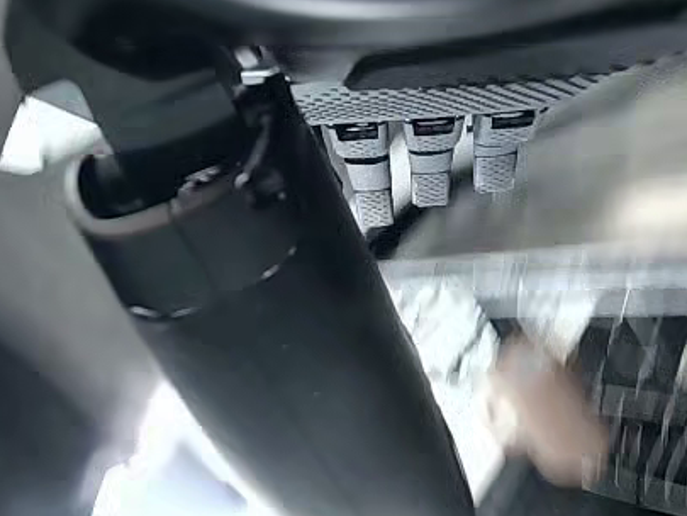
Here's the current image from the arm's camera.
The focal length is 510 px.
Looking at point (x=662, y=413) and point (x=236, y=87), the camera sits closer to point (x=236, y=87).
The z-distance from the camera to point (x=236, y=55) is 59mm.
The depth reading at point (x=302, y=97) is 74mm.
